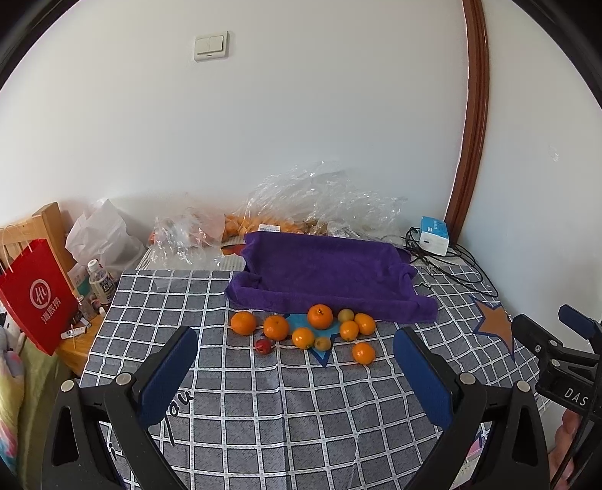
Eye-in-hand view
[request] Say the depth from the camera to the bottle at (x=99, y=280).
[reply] approx. 40.2cm
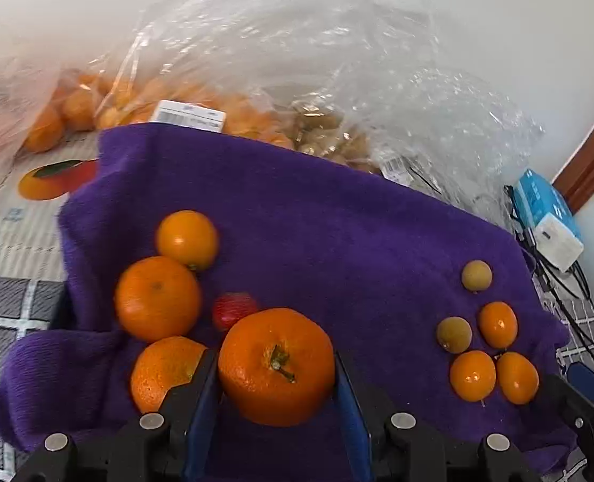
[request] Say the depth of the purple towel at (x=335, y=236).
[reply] approx. 22.6cm
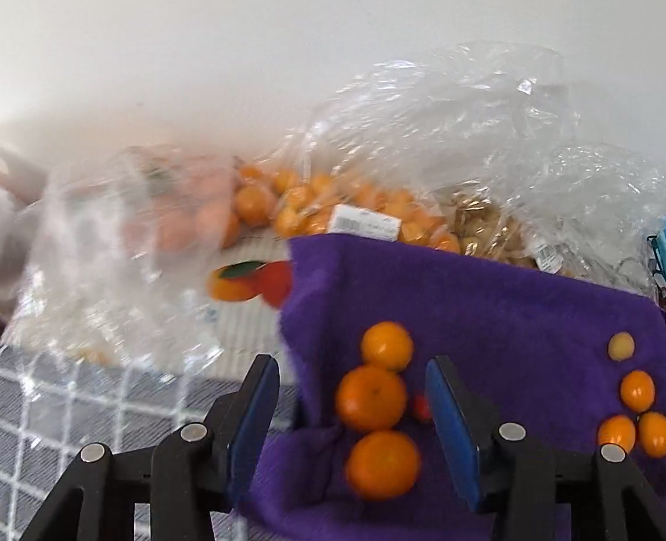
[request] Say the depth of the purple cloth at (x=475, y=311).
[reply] approx. 26.6cm
